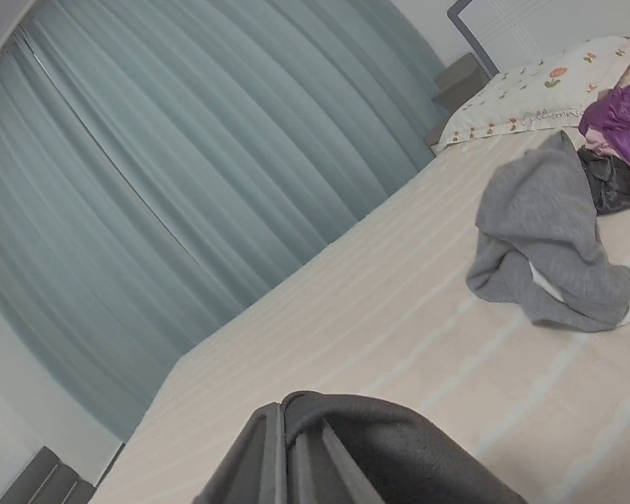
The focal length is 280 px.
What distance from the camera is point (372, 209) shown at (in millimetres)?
1404

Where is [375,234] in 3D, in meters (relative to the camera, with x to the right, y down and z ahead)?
(0.181, -0.051, 0.826)

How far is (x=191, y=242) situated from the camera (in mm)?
1360

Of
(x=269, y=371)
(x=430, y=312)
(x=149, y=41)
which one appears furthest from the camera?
(x=149, y=41)

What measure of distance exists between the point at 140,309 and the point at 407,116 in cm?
183.0

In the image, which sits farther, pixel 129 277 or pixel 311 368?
pixel 129 277

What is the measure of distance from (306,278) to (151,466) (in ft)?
2.282

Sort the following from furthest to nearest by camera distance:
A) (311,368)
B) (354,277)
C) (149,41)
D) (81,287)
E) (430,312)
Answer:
(81,287) > (149,41) > (354,277) > (311,368) > (430,312)

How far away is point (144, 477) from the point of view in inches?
16.98

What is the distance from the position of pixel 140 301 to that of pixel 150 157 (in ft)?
2.677

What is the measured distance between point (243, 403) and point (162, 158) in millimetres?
1263

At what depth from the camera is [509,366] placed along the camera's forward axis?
0.232 m

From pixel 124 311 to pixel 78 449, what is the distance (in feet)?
3.991

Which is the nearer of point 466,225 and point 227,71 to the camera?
point 466,225

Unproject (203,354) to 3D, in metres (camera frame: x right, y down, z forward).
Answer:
(-0.416, 0.392, 0.963)

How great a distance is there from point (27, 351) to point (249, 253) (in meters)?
1.987

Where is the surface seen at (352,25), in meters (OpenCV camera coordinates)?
(0.226, -1.167, 1.218)

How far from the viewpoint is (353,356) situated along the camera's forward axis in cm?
41.4

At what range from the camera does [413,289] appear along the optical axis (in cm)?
45.7

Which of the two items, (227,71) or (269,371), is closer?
(269,371)

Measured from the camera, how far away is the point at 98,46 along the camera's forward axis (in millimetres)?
1067

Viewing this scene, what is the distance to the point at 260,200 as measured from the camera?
4.424 ft

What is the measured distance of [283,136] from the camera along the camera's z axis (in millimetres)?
1293
